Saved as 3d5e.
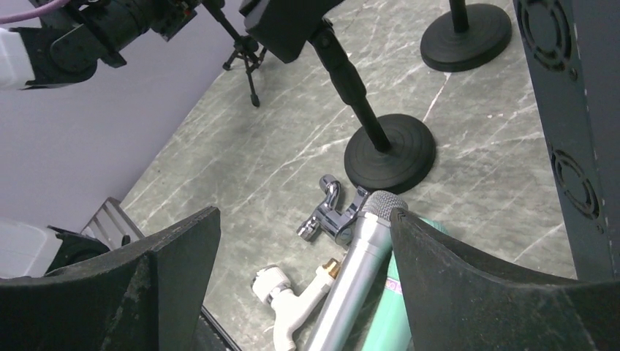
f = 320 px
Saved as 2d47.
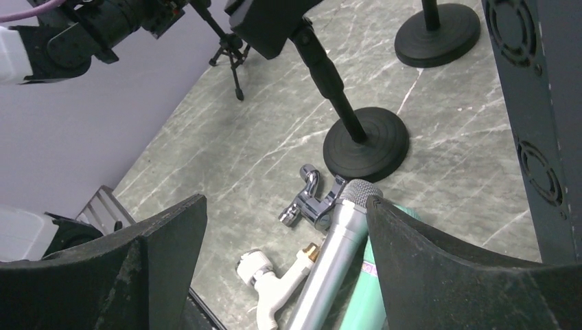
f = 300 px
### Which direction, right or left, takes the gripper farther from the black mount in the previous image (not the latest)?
Left.

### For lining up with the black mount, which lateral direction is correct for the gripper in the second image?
Right.

